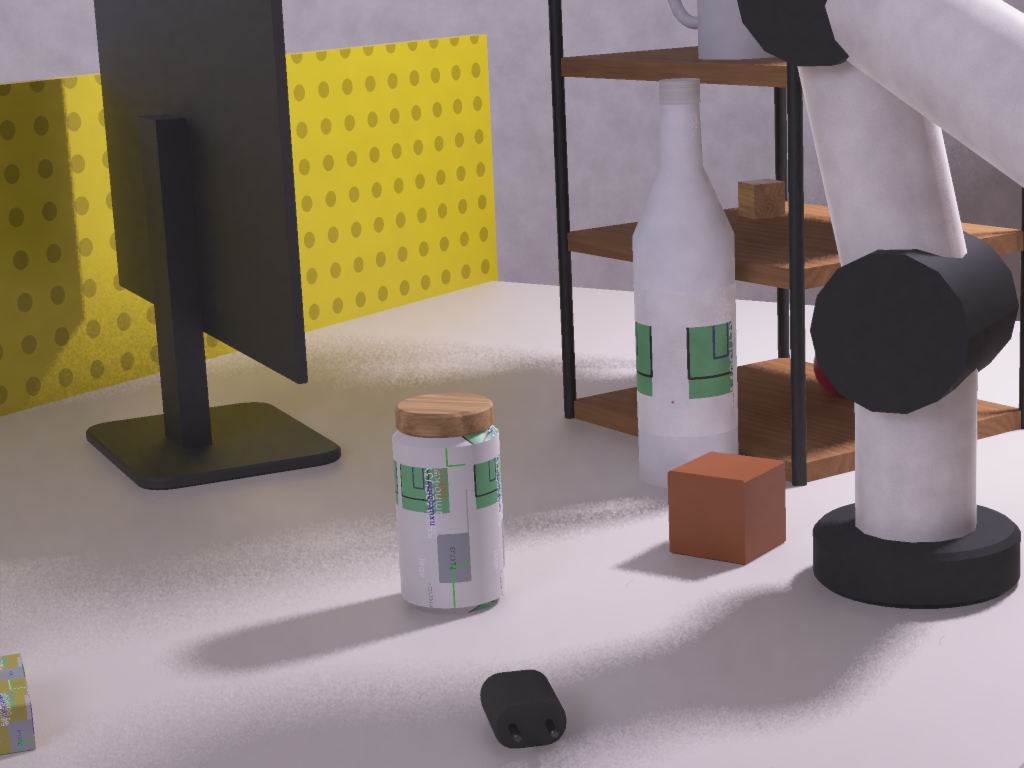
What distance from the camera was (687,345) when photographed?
1.42 m

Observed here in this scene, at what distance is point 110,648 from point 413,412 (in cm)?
23.1

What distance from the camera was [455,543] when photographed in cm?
117.9

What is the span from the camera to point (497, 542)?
1197 mm

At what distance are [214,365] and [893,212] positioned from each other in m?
0.98

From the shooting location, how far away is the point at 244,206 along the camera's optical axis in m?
1.43

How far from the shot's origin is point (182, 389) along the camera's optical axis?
5.186 feet

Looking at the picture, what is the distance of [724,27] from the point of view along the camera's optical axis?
1481 millimetres

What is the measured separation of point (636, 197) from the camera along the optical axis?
380.8 centimetres

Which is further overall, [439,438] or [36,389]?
[36,389]

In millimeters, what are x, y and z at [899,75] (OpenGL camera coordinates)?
(214, 170, -1065)

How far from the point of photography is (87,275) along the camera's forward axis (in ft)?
6.08

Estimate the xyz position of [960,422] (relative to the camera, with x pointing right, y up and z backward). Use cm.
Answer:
(27.2, -2.3, -117.0)

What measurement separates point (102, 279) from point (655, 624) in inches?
35.07

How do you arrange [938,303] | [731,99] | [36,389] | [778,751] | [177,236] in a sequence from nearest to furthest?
[778,751] → [938,303] → [177,236] → [36,389] → [731,99]

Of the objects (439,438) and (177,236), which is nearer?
(439,438)

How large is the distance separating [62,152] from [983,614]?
102.8 centimetres
